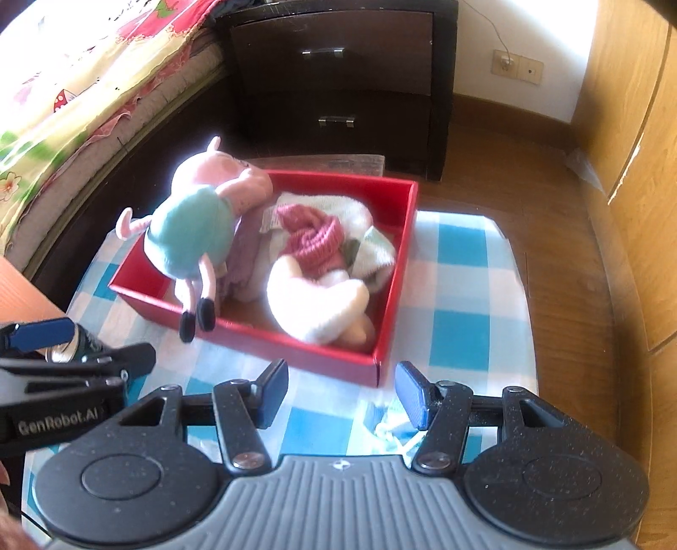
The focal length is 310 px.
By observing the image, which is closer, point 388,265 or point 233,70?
point 388,265

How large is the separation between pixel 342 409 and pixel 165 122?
636mm

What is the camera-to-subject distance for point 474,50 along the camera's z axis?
2.288ft

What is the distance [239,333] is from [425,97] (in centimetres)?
62.1

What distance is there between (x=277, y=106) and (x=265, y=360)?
0.676m

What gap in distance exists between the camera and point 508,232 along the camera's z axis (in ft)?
2.198

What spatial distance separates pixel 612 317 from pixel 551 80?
75.7 centimetres

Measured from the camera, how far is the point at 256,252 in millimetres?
290

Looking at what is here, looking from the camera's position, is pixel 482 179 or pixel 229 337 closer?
pixel 229 337

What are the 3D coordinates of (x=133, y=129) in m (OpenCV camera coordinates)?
(-0.390, -0.310, 0.437)

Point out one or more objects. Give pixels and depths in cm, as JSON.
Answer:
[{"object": "white plush", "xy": [317, 305], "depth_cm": 19.3}]

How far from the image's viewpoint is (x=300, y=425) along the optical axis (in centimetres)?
25.0

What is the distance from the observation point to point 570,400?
454 mm

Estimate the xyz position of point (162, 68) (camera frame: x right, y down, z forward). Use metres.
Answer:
(-0.357, -0.450, 0.431)

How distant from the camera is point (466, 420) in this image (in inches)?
2.83

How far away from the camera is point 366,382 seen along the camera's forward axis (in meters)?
0.251

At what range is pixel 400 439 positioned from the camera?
209 millimetres

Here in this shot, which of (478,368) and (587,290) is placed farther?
(587,290)
